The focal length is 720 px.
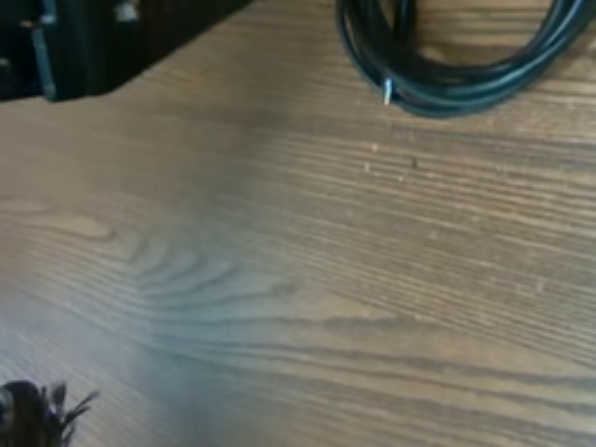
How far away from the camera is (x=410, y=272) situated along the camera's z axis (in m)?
0.332

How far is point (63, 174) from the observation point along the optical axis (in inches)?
22.11

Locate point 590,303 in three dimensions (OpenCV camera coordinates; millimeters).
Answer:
(112, 31, 267)

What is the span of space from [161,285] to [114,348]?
96 mm

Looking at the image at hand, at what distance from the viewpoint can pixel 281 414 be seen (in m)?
0.432

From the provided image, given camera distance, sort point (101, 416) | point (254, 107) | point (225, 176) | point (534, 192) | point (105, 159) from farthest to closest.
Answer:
point (101, 416) → point (105, 159) → point (225, 176) → point (254, 107) → point (534, 192)

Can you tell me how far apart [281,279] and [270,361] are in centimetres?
5.5

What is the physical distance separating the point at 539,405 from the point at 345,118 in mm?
154

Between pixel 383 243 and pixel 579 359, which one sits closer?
pixel 579 359

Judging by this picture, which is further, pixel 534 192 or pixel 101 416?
pixel 101 416

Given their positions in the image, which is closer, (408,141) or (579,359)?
(579,359)

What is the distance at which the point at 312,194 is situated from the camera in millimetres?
368

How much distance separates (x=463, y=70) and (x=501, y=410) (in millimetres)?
148

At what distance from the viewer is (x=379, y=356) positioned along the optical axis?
0.361 metres

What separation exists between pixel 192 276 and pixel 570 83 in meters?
0.282

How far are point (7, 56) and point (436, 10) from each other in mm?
160

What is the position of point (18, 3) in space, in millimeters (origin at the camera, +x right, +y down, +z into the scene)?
(-76, -61, 209)

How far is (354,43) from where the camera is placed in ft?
0.992

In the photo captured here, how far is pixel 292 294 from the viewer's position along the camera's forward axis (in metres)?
0.398

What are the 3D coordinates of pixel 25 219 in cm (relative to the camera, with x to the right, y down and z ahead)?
(-21.5, -0.6, 62.7)

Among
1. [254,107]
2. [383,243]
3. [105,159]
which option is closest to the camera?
[383,243]

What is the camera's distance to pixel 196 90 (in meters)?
0.419

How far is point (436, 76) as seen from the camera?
281 millimetres
